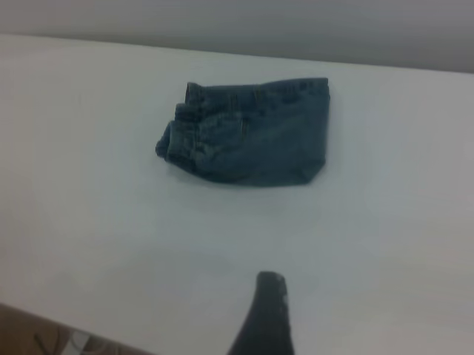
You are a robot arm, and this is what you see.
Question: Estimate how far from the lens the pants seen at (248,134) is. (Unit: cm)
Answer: 70.5 cm

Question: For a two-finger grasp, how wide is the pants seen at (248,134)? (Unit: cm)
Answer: 25.6 cm

